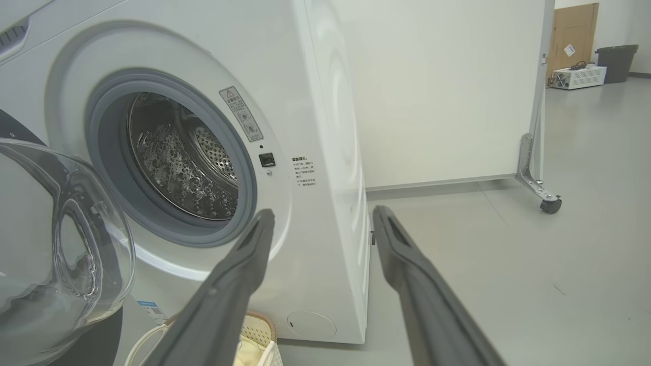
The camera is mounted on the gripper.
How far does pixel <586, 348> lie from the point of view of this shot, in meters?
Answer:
0.493 m.
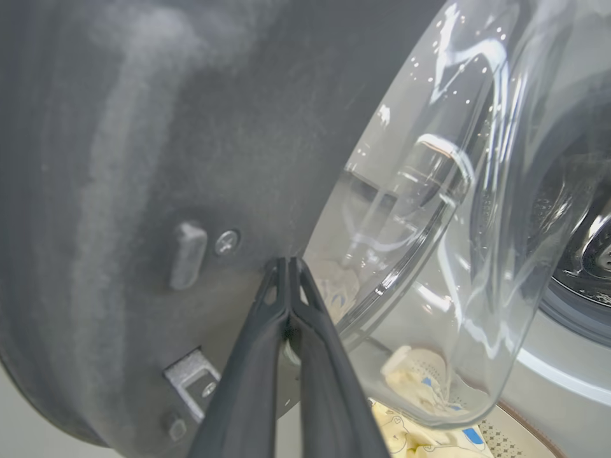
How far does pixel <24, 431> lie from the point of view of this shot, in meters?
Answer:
0.417 m.
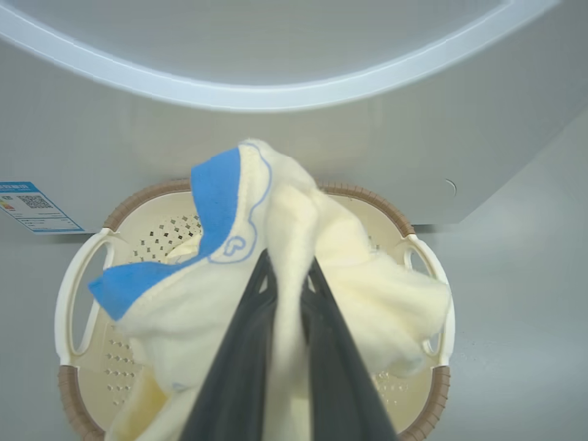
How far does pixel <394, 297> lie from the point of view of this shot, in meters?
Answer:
0.115 m.
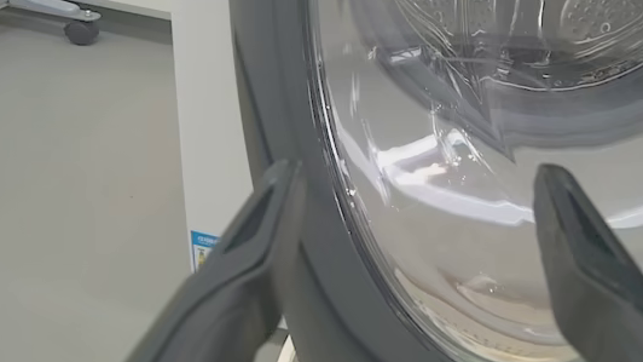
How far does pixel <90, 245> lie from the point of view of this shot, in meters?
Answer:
0.829 m.
